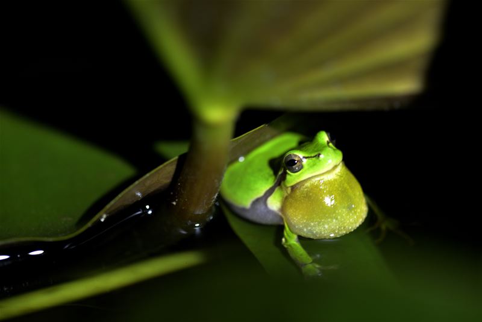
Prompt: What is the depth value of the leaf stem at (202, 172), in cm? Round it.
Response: 16

